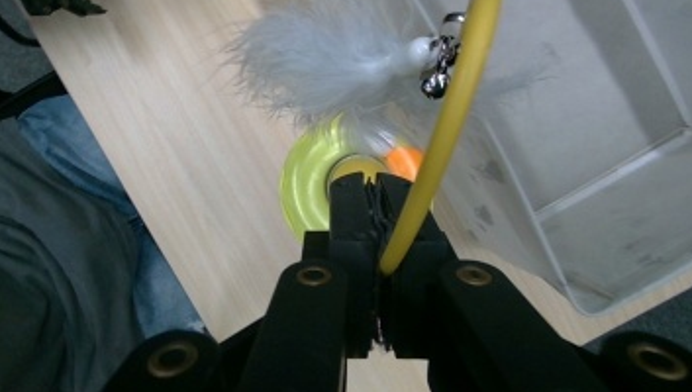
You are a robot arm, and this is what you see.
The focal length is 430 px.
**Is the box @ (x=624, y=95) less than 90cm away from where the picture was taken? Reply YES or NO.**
YES

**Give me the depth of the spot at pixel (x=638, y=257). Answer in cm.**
About 32.9cm.

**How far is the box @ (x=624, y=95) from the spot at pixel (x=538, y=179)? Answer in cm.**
Around 13.1cm.

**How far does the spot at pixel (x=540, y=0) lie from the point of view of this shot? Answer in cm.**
I'd say 46.1cm.

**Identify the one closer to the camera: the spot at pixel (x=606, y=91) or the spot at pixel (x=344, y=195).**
The spot at pixel (x=344, y=195), it seems.

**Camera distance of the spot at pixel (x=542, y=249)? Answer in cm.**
Around 29.7cm.

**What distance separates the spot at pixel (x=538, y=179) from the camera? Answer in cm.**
Close to 48.0cm.

